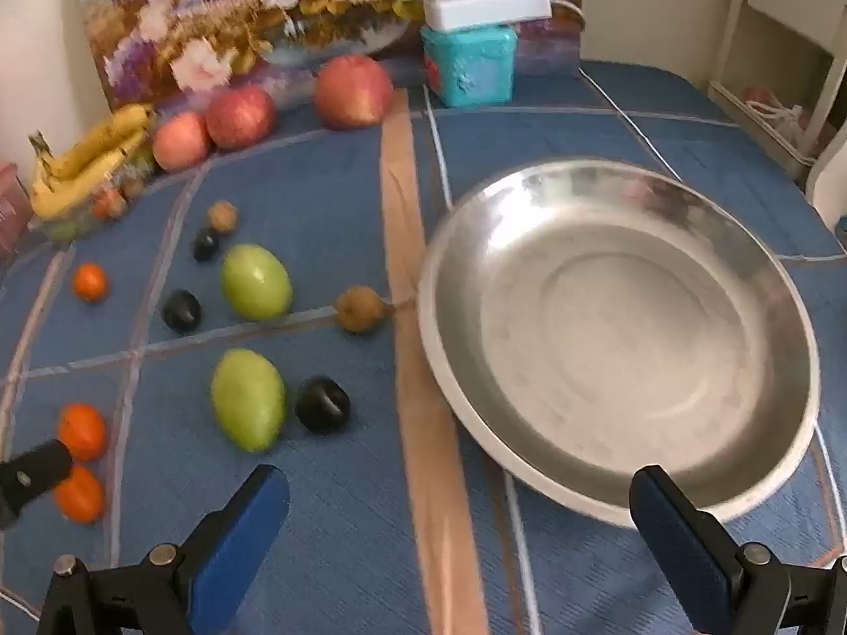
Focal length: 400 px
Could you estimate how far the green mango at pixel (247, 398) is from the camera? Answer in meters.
0.172 m
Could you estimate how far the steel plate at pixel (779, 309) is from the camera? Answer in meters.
0.193 m
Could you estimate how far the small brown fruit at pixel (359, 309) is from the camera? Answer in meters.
0.208 m
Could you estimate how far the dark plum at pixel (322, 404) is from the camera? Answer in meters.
0.183 m
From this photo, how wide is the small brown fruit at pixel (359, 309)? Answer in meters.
0.027 m
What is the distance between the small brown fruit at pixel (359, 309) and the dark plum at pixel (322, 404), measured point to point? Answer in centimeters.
5.5 cm
